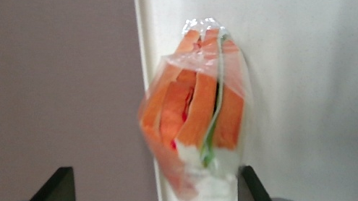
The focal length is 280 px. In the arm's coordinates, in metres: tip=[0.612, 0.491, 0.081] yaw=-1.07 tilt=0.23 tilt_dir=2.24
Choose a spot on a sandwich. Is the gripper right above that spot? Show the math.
Sandwich: pixel (198, 116)
Where the gripper would land: (160, 165)
Offset right in the picture ≈ 0.022 m
Offset up in the picture ≈ 0.032 m
Picture right, in the arm's axes = (cos(yaw), sin(yaw)) = (cos(-1.07), sin(-1.07)) = (0.480, -0.877)
Picture up, in the arm's axes = (-sin(yaw), cos(yaw)) = (0.877, 0.480)
Move = offset right · picture right + offset up · picture up = 0.022 · (0.480, -0.877) + 0.032 · (0.877, 0.480) = (0.039, -0.004) m
Goal = tip + move = (0.612, 0.491) + (0.039, -0.004) = (0.651, 0.487) m
Distance to move = √(0.039² + (-0.004)²) = 0.039 m
Lined up (within 0.02 m)? 0.039 ≥ 0.02, so no
